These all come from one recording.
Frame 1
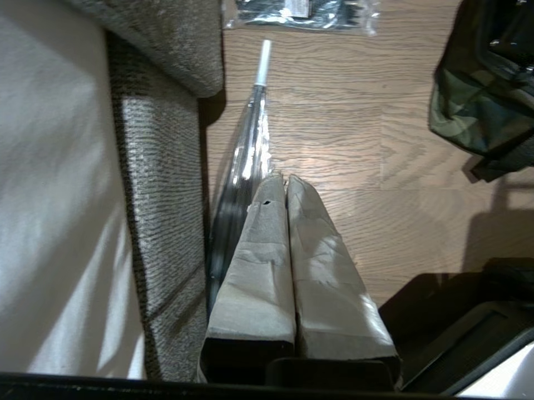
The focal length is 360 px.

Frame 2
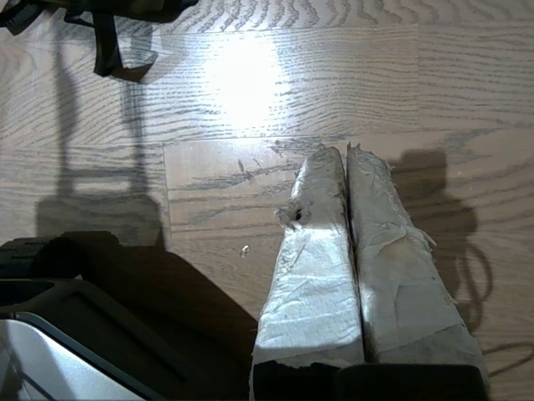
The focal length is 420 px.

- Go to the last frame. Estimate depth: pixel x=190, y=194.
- Looks like 55.9 centimetres.
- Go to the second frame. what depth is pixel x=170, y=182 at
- 55.9 centimetres, roughly.
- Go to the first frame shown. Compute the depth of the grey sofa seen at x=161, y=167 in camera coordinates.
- I'd say 27.8 centimetres.
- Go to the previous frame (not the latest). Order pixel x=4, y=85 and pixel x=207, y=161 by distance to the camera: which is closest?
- Pretty sure it's pixel x=4, y=85.
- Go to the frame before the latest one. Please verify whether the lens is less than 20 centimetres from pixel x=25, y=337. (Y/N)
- Y.
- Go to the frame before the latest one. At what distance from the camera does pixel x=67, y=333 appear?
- Looks like 15.9 centimetres.
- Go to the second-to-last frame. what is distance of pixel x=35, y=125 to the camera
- I'd estimate 14.4 centimetres.
